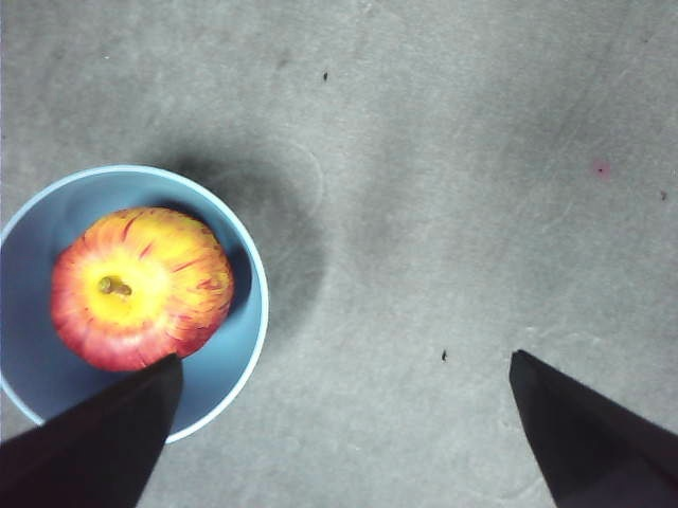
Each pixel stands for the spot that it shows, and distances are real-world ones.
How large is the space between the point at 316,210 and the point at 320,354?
0.258 ft

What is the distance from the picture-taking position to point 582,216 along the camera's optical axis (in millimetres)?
265

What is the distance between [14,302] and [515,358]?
0.209m

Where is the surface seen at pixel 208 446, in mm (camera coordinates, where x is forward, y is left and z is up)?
(257, 74, -104)

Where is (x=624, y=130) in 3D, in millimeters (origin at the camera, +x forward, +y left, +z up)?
(267, -154, 68)

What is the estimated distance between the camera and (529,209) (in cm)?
26.5

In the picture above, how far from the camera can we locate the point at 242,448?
25.7 cm

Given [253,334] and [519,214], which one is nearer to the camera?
[253,334]

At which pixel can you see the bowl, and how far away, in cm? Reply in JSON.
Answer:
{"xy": [239, 359], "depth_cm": 21.3}

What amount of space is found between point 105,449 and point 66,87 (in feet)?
0.776

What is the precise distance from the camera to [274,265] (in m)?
0.260

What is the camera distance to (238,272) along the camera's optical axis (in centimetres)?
24.5

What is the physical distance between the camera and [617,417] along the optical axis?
0.282ft

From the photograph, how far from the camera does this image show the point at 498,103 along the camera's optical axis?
10.45 inches

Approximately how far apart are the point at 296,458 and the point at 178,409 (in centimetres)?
7.8

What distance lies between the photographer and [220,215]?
0.708 ft

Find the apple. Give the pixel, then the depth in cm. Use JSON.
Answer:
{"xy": [139, 288], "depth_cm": 19.5}

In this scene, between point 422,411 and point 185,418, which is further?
point 422,411
